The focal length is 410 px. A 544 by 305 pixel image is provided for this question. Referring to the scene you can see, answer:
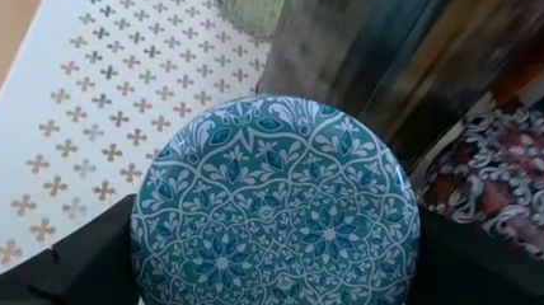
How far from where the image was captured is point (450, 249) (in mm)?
80

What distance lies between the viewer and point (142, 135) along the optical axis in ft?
0.505

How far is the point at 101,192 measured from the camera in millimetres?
136

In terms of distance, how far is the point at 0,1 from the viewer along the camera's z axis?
0.385 metres

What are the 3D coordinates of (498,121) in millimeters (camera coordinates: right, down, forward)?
(73, -10, 141)

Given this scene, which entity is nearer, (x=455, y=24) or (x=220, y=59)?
(x=455, y=24)

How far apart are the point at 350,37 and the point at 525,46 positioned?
5.0cm

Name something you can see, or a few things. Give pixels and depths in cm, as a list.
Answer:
- purple patterned tin [539,191]: 12.5 cm

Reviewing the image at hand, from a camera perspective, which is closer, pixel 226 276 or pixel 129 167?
pixel 226 276

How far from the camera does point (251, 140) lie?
8.1cm

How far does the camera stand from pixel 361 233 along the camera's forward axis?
83 mm

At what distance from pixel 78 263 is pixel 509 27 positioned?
0.357 ft

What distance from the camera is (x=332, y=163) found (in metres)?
0.083

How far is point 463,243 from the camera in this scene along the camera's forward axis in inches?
3.19

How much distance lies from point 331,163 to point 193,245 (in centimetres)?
3.2

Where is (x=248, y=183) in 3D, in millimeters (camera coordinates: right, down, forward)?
(-5, 6, 82)

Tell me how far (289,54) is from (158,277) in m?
0.077

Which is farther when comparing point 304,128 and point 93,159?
point 93,159
